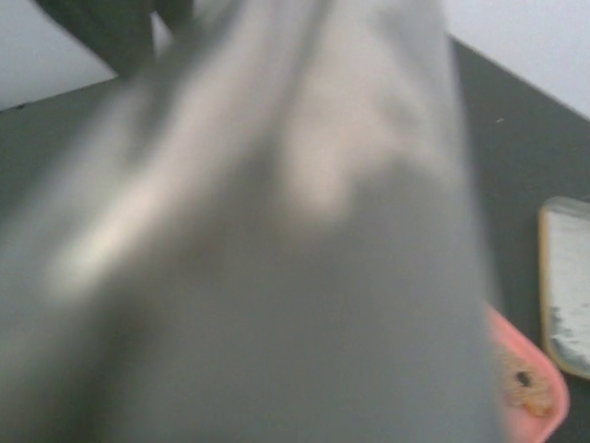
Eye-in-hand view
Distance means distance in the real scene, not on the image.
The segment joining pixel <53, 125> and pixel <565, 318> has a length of 22 inches.
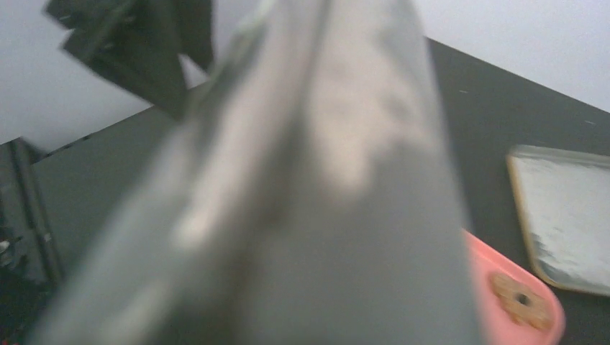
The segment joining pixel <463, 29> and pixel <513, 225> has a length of 17 inches.
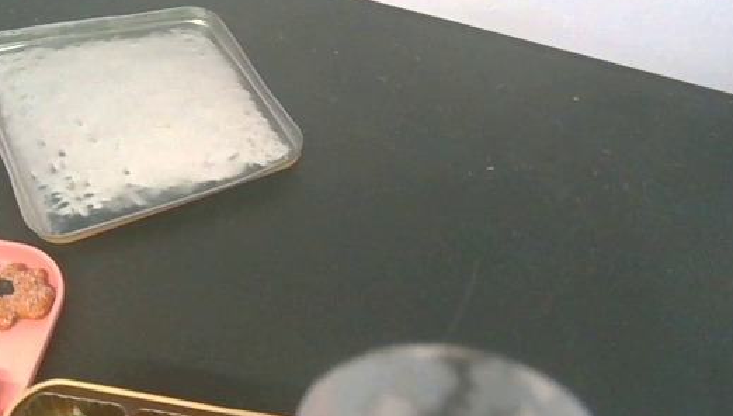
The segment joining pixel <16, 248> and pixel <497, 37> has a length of 18 inches.
